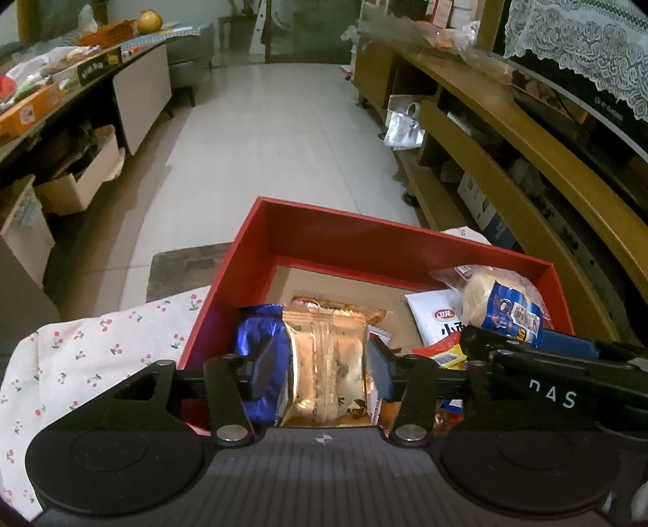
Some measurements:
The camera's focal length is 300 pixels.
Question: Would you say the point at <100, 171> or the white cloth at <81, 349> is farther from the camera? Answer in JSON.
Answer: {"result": "point at <100, 171>"}

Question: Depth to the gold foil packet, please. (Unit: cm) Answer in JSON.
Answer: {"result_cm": 15.5}

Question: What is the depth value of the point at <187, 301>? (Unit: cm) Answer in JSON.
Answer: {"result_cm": 25.5}

